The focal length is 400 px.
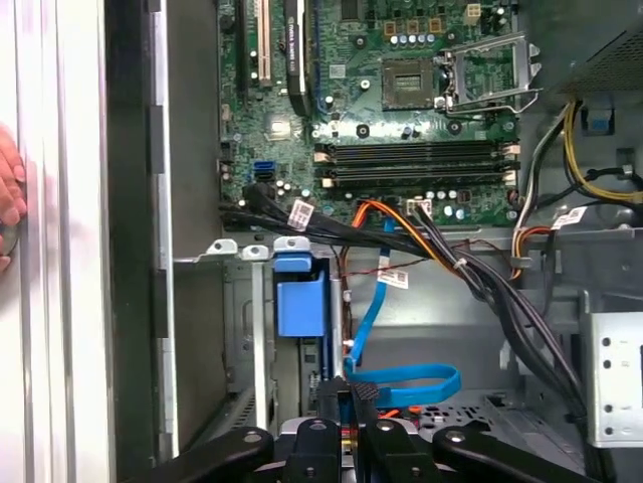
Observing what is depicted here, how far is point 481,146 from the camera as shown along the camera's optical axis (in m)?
0.321

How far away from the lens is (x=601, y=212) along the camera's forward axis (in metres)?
0.312

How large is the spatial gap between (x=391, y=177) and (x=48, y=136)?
320 mm

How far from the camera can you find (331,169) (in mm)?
321

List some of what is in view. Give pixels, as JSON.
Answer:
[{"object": "looped blue data cable", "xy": [412, 394]}]

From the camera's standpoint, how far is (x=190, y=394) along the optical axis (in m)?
0.248

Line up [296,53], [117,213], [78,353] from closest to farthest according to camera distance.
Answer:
[117,213], [296,53], [78,353]

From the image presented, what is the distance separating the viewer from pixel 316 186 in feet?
1.092

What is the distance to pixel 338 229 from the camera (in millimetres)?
266

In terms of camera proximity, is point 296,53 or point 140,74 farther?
point 296,53

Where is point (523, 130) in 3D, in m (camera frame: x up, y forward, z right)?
(0.099, 0.335, 0.173)

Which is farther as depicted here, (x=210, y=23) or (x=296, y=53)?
(x=210, y=23)

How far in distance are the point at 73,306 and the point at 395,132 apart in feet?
1.082

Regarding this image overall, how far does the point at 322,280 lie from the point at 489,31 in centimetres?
27.3

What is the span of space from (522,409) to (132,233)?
0.323m

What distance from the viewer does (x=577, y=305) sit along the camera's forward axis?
32.5 centimetres

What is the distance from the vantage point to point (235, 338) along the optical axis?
13.79 inches

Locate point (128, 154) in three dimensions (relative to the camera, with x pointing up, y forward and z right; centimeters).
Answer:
(4.3, 18.1, -8.8)
